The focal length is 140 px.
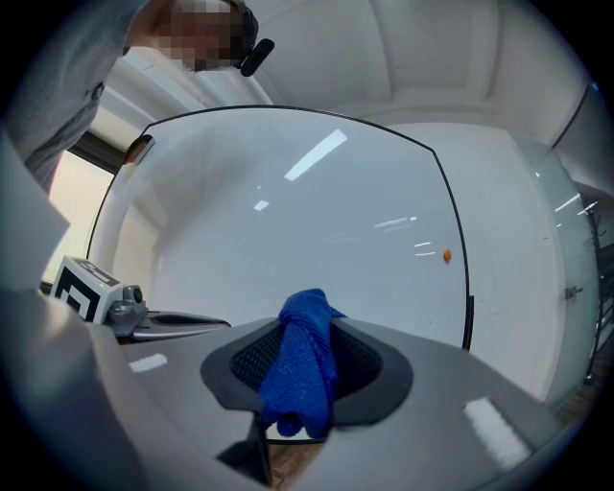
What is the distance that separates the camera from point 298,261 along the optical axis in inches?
10.88

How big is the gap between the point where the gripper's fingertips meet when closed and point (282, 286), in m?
0.164

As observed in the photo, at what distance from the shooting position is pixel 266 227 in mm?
282

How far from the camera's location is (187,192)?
0.894 ft

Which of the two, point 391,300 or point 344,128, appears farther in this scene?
point 344,128

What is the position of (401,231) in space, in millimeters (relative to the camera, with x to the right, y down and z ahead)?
(230, -29, 320)

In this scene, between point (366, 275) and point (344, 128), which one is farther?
point (344, 128)

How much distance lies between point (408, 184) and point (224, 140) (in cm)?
54.3

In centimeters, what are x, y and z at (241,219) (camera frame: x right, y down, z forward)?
(-13.5, -4.9, 27.8)

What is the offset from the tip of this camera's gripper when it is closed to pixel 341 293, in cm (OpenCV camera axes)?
(7.1, 4.5, 16.2)

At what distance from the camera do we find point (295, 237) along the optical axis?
28.5 cm

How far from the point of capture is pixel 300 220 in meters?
0.295

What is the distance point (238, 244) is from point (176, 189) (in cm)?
22.6

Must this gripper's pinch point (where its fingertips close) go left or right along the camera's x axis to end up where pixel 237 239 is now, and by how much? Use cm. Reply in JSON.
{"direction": "left", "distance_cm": 13.1}

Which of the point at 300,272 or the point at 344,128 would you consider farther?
the point at 344,128

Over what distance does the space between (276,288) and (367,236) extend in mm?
218

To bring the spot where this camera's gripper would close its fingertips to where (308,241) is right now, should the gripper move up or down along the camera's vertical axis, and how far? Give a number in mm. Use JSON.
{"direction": "up", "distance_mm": 57}

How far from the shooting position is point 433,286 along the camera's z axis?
0.972 ft

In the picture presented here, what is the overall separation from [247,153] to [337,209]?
0.263 metres

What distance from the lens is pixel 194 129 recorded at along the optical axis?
31.5 centimetres

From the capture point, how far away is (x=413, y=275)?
0.968ft

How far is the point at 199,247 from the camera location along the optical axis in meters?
0.256

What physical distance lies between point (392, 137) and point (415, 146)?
0.122 meters

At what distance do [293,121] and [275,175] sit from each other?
0.741 feet

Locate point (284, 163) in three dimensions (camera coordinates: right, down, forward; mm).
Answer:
(-56, -192, 322)
